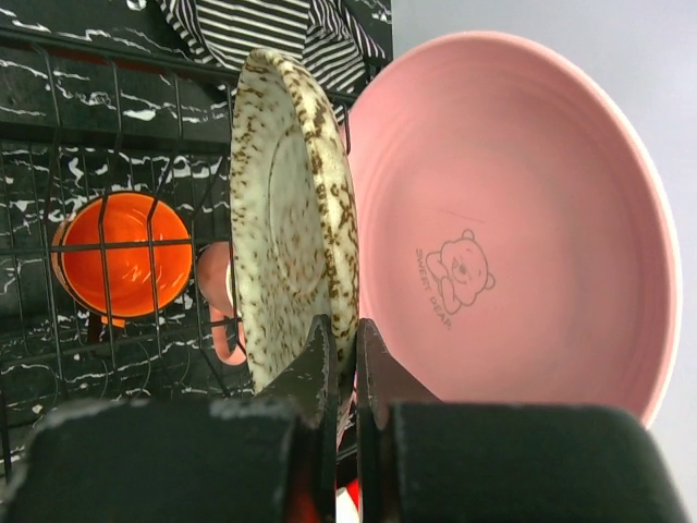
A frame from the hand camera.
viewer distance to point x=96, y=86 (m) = 0.37
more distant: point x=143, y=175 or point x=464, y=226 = point x=143, y=175
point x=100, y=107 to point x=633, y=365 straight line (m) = 0.43
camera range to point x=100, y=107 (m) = 0.37
